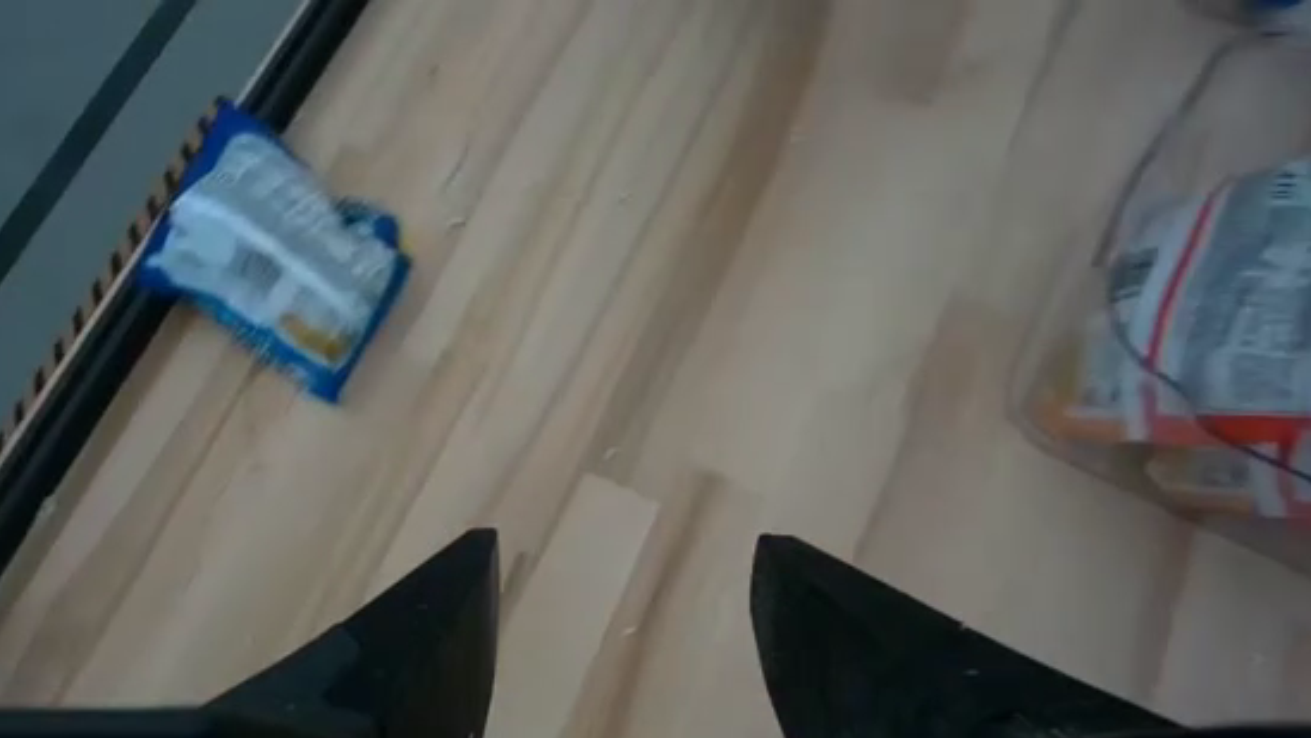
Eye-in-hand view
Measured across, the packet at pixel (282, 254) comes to 11.7 centimeters.
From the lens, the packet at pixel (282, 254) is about 38.5 centimeters away.
